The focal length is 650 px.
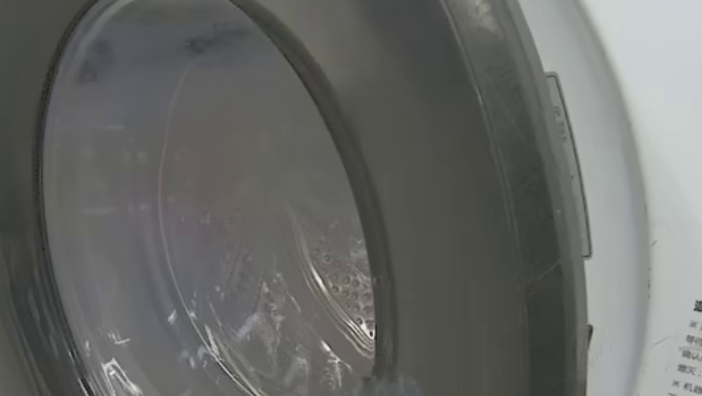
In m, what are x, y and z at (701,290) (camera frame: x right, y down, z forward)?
(0.136, 0.036, 0.250)

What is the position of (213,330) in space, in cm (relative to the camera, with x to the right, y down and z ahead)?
(-9.7, 9.2, 44.4)

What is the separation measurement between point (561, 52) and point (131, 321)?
0.337m

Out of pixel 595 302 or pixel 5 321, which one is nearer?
pixel 595 302

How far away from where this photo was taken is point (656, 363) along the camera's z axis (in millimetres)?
262

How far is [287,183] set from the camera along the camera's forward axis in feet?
1.230

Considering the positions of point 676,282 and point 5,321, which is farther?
point 5,321

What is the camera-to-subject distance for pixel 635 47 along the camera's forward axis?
0.822ft

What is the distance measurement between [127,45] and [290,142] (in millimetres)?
110

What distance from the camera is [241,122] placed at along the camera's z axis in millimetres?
383

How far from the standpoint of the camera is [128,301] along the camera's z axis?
0.456 metres

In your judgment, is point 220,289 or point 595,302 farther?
point 220,289

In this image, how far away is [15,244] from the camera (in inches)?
17.72

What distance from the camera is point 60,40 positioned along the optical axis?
1.263ft

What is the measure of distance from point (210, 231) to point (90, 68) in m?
0.119

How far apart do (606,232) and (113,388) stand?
1.144ft

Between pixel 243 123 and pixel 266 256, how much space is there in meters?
0.082

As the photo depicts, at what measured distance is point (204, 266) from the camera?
1.432 ft

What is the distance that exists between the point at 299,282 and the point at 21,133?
20.4cm

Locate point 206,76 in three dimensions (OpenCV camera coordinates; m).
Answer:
(-0.083, -0.068, 0.382)

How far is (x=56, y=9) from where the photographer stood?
0.374m
